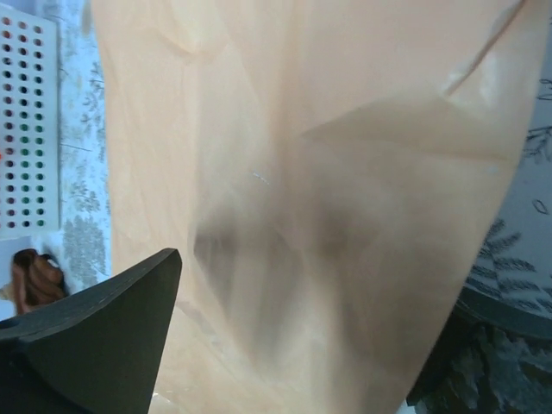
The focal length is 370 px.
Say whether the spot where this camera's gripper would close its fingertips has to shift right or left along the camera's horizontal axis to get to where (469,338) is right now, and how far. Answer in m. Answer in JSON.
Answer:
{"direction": "right", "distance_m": 0.040}

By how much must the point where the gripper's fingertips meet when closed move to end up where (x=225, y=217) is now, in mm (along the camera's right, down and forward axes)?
(-24, -15, 21)

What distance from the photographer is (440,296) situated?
96 millimetres

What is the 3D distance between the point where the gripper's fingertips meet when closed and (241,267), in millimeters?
25

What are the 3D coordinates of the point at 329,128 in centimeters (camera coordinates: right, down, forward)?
(1.8, -2.7, 12.9)

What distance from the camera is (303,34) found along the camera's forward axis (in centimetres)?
13.3

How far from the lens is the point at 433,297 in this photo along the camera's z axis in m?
0.100

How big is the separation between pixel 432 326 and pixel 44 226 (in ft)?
1.685

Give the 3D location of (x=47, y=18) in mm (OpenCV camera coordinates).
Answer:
(-309, -255, 505)

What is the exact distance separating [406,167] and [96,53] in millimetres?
373

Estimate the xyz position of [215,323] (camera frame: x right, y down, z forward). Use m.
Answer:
(-0.030, 0.057, 0.182)

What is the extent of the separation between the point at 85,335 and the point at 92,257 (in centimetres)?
36.3

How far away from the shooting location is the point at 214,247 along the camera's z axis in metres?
0.177

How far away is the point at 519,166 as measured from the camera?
11.5cm

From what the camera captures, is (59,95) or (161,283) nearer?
(161,283)

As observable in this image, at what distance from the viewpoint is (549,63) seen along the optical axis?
10.9 centimetres

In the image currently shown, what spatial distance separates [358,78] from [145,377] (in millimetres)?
116

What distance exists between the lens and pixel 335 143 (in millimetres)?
128

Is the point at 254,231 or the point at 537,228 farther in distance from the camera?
the point at 254,231

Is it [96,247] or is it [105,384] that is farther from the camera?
[96,247]

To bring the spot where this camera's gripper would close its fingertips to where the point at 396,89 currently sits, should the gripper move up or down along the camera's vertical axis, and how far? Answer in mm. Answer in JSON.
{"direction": "up", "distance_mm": 56}

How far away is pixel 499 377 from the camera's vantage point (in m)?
0.067

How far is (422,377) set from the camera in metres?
0.103

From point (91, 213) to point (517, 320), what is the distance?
41.2 cm

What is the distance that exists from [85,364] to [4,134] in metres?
0.468

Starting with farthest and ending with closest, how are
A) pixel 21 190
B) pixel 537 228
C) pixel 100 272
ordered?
1. pixel 21 190
2. pixel 100 272
3. pixel 537 228

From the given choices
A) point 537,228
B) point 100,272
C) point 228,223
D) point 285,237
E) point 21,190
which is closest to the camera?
point 537,228
